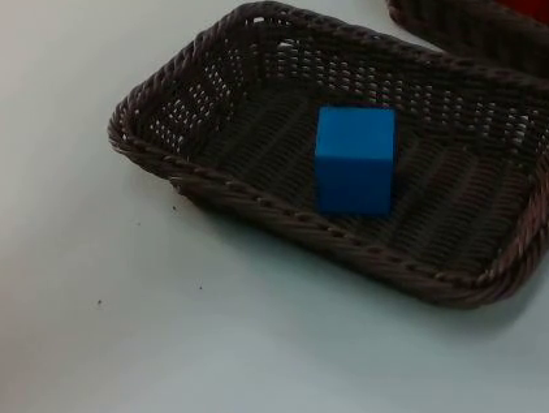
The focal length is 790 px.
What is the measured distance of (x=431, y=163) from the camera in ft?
1.831

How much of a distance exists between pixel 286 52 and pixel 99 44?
0.188m

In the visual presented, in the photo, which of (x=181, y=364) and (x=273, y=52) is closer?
(x=181, y=364)

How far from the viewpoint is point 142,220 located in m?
0.555

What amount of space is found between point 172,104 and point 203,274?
13.1 cm

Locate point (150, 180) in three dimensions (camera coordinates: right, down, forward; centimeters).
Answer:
(-9.1, -1.9, 58.4)

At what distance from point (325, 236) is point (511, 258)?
10.3cm

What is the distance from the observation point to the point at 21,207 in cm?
57.1

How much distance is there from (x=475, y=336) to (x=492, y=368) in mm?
23

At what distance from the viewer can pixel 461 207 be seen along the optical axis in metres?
0.523

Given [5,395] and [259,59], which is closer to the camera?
[5,395]

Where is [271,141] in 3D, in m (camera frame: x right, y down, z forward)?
(-0.002, -0.048, 0.586)

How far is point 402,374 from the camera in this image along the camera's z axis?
0.450 meters

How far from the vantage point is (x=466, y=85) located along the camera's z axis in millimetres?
551

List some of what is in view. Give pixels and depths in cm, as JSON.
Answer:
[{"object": "blue cube", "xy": [353, 160], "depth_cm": 49.3}]

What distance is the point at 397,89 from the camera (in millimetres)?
581

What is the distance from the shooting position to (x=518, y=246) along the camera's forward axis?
1.416ft

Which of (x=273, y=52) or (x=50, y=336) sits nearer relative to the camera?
(x=50, y=336)
